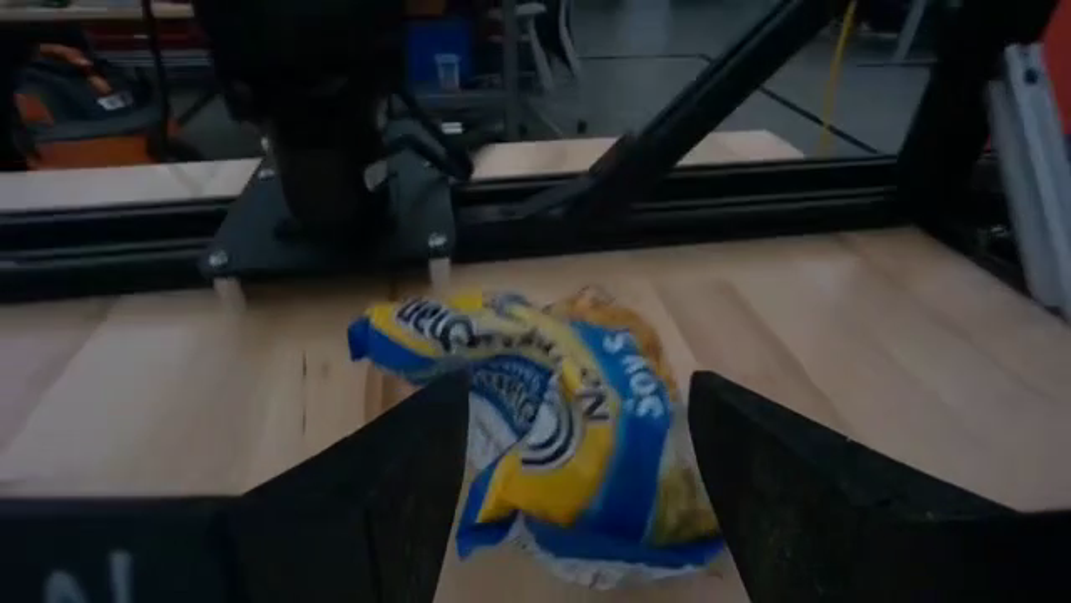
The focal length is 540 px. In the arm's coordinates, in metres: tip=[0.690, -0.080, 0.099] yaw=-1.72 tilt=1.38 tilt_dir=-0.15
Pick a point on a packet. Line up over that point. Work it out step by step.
Packet: pixel (544, 417)
Spot straight below the gripper: (583, 517)
Offset right in the picture ≈ -0.009 m
Offset up in the picture ≈ 0.021 m
Picture right, in the arm's axes = (cos(yaw), sin(yaw)) = (cos(-1.72), sin(-1.72)) = (-0.149, -0.989)
Picture up, in the arm's axes = (-sin(yaw), cos(yaw)) = (0.989, -0.149)
Move = offset right × picture right + offset up × picture up = -0.009 × (-0.149, -0.989) + 0.021 × (0.989, -0.149) = (0.022, 0.006) m
Goal = tip + move = (0.690, -0.080) + (0.022, 0.006) = (0.712, -0.074) m
Distance to move = √(0.022² + 0.006²) = 0.023 m
Already lined up (within 0.02 m)? 0.023 ≥ 0.02, so no
